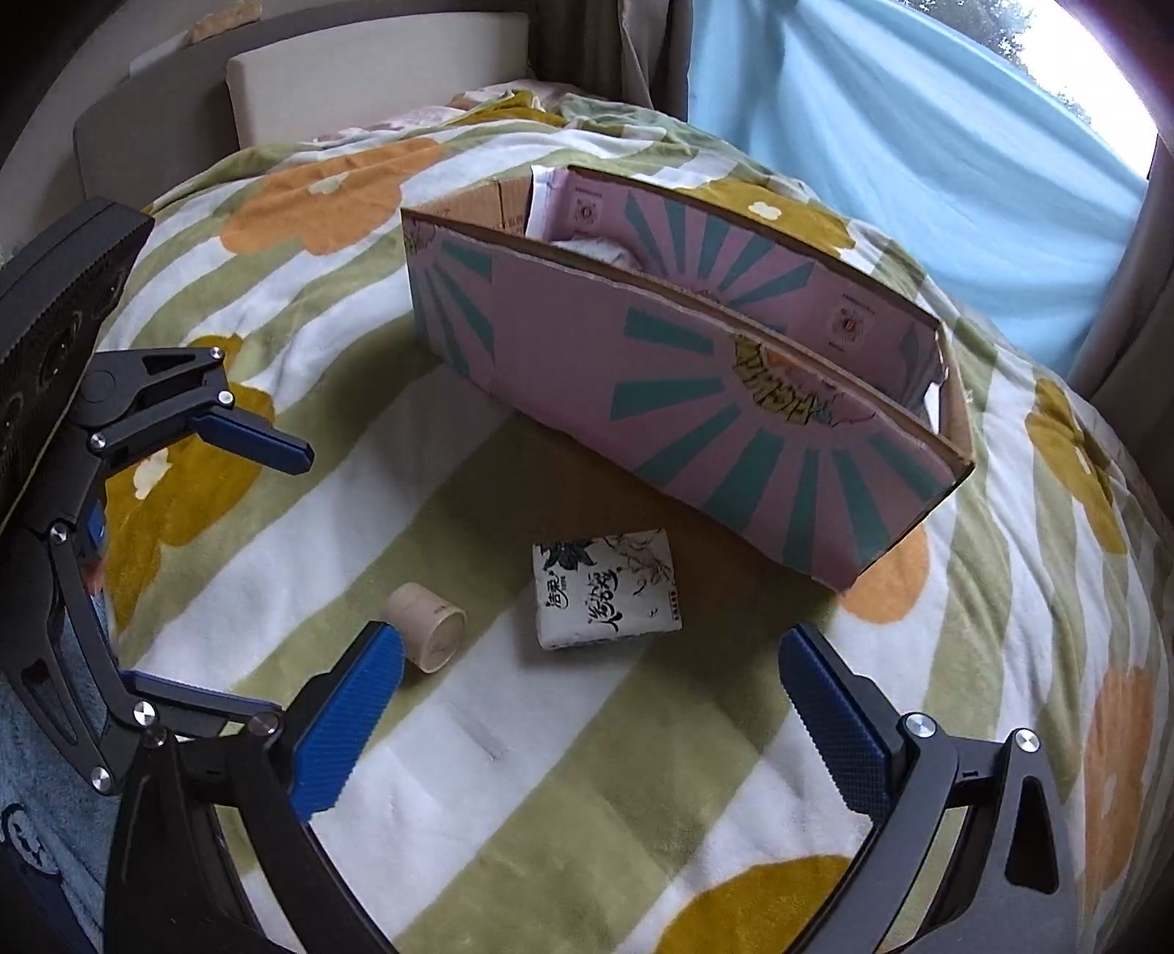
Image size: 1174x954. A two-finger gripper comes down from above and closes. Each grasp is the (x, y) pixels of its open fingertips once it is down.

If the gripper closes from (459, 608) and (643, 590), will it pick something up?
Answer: No

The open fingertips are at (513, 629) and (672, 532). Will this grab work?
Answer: Yes

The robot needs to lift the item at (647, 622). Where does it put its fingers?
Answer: [[594, 525], [613, 667]]

